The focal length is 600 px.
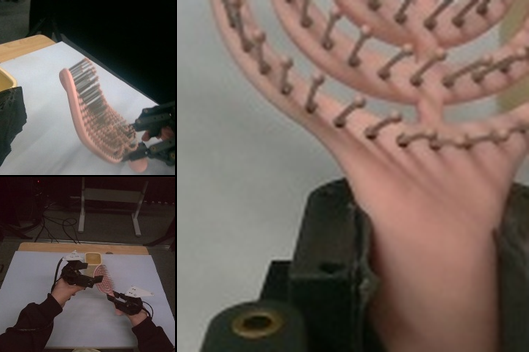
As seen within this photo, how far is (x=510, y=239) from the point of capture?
82 millimetres

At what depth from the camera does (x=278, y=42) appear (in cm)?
39.2

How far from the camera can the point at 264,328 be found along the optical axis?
71 millimetres

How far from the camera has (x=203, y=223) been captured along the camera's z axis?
26.5 centimetres

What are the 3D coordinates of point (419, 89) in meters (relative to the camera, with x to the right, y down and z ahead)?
(0.009, -0.011, 0.079)

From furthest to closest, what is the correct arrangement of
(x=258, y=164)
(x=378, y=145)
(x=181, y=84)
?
(x=181, y=84) → (x=258, y=164) → (x=378, y=145)

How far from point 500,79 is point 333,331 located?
3.9 cm

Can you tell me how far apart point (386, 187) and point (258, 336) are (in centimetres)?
2.5

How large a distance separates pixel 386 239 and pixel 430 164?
14 millimetres

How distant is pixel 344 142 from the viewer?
0.260ft

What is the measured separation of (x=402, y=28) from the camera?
78 millimetres

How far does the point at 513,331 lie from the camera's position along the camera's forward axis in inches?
3.17

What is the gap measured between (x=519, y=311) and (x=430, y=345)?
1.5 cm

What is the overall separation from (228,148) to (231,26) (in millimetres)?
226

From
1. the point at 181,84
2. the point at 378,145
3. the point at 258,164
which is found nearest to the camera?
the point at 378,145

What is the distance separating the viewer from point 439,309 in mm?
85

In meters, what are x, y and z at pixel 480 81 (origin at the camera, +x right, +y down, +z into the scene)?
(0.017, -0.012, 0.080)

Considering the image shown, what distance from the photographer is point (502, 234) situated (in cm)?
8.4

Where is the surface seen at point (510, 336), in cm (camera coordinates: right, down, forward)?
(2.2, 2.2, 8.1)

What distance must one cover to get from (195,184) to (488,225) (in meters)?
0.223

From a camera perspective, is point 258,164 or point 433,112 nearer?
point 433,112

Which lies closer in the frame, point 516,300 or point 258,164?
point 516,300
